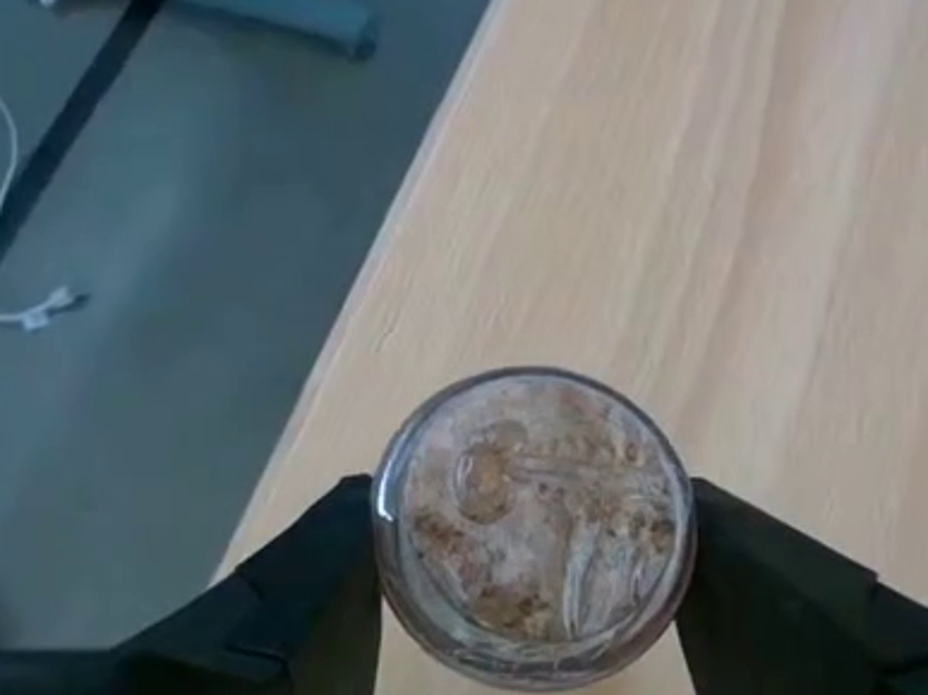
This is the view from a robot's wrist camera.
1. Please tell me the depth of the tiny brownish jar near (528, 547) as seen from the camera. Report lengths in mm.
88mm
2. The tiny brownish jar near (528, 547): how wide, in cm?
4cm
